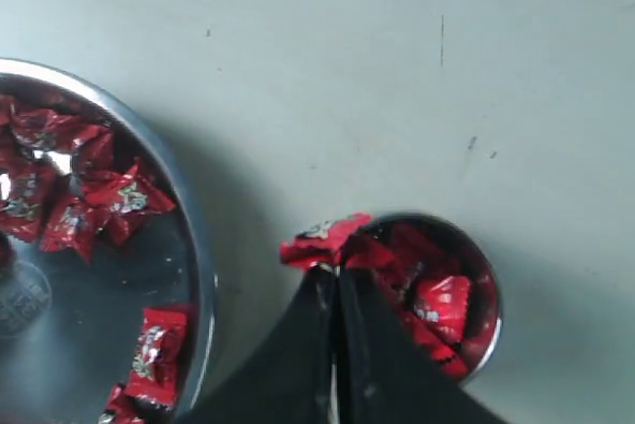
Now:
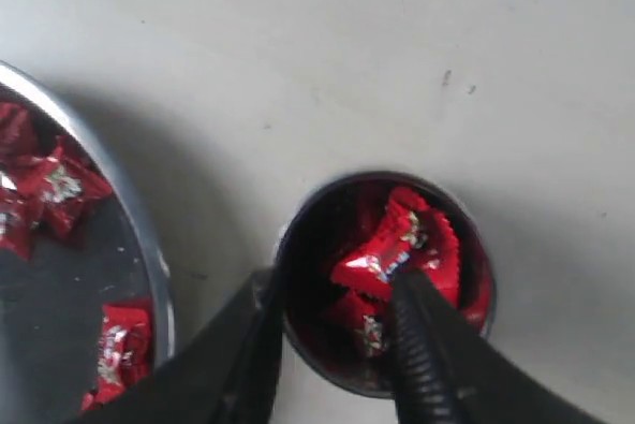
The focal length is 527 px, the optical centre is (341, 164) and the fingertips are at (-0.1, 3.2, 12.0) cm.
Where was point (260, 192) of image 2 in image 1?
[298, 222]
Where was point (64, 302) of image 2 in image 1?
[109, 301]
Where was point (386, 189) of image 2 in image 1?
[415, 228]
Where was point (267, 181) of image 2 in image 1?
[306, 213]
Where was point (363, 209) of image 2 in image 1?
[394, 243]
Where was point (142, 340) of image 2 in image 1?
[177, 341]
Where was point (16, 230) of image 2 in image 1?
[83, 233]
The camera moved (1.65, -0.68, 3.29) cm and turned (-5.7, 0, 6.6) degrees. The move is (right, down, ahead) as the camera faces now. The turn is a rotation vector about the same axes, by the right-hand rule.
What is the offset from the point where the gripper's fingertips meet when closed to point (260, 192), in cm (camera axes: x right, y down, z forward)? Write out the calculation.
Match in image 1: (298, 222)
Lens distortion: small
With the camera's turn undone = (298, 222) rotated by (5.7, 0, -6.6) degrees = (302, 174)
Shift in x = 302 − 260 = 42 px
Pixels from centre = 302 − 341 = -39 px
Depth = (focal length × move right − pixels from centre × move ahead) ÷ shift = (527 × 1.65 − (-39) × 3.29) ÷ 42 = (869.55 − (-128.31)) ÷ 42 = 997.86 ÷ 42 = 23.8 cm
Right of the camera = (x − centre x) × depth ÷ focal length = (260 − 341) × 23.8 ÷ 527 = -3.7 cm
Down from the camera = (y − centre y) × depth ÷ focal length = (192 − 164) × 23.8 ÷ 527 = 1.3 cm
Offset = (right, down, depth) − fingertips = (-3.7, 1.3, 23.8) − (-0.1, 3.2, 12.0) = (-3.6, -1.9, 11.8) cm
Between the fingers? no
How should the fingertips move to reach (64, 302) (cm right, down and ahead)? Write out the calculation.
Match in image 1: (109, 301)
Lens distortion: small
With the camera's turn undone = (109, 301) rotated by (5.7, 0, -6.6) degrees = (128, 271)
Shift in x = 128 − 64 = 64 px
Pixels from centre = 128 − 341 = -213 px
Depth = (focal length × move right − pixels from centre × move ahead) ÷ shift = (527 × 1.65 − (-213) × 3.29) ÷ 64 = (869.55 − (-700.77)) ÷ 64 = 1570.32 ÷ 64 = 24.5 cm
Right of the camera ≈ -12.7 cm
Down from the camera ≈ 6.3 cm
Offset = (right, down, depth) − fingertips = (-12.7, 6.3, 24.5) − (-0.1, 3.2, 12.0) = (-12.6, 3.1, 12.5) cm
Between the fingers? no
